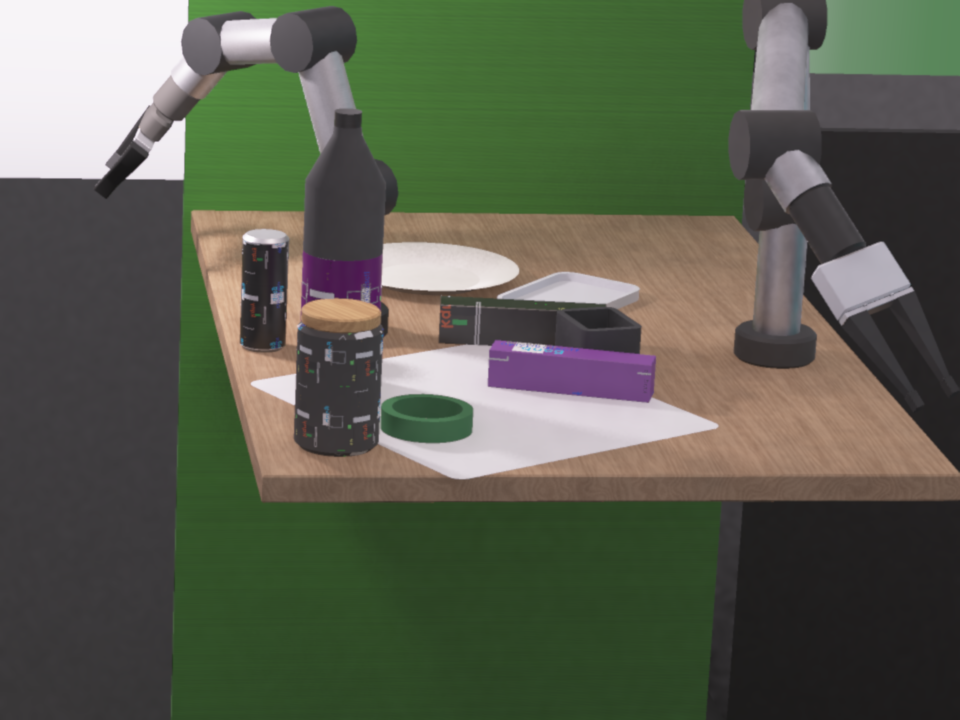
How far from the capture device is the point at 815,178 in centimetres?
348.5

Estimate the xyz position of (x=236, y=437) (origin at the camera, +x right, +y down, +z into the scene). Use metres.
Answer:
(-0.330, 0.105, 4.552)

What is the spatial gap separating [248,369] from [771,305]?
0.609m

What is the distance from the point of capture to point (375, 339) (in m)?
3.468

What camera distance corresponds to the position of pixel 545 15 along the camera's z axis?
4.445 metres

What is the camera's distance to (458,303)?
390.4 cm

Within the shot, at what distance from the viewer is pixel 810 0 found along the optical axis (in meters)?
3.830

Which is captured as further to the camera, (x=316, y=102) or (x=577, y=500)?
(x=316, y=102)

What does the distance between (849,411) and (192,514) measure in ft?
3.852

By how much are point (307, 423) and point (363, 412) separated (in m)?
0.060

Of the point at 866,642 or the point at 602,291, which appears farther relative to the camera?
the point at 866,642

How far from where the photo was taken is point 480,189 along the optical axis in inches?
177.22

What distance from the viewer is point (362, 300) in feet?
12.024

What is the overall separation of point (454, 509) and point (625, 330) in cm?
91.3

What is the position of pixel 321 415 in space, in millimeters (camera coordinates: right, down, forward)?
(-164, 57, 3473)

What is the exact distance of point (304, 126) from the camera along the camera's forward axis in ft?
14.569

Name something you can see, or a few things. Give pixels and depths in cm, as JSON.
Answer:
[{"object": "jar", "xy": [338, 377], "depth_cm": 345.9}, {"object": "can", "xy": [264, 290], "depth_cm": 381.3}]

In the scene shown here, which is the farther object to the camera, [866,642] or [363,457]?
[866,642]
